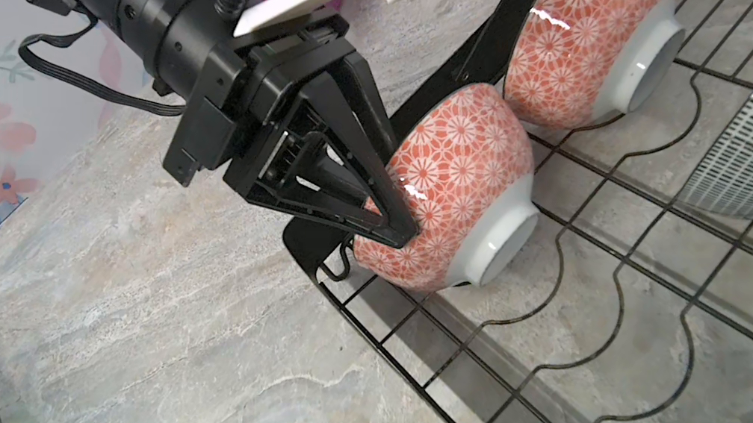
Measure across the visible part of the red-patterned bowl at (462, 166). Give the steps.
True size ≈ 9.7 cm
Opposite edges: (401, 286), (514, 116)
Apparent size = sqrt((514 - 401)^2 + (286 - 116)^2) = 204 px
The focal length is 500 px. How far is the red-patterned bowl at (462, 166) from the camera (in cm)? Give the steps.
Distance from the camera = focal length * true size / apparent size = 500 * 9.7 / 204 = 23.8 cm
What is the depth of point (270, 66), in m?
0.194
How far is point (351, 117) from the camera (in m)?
0.215
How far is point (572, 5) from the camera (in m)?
0.255
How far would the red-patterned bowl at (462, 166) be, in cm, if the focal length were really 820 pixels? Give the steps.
Distance from the camera = focal length * true size / apparent size = 820 * 9.7 / 204 = 39.0 cm
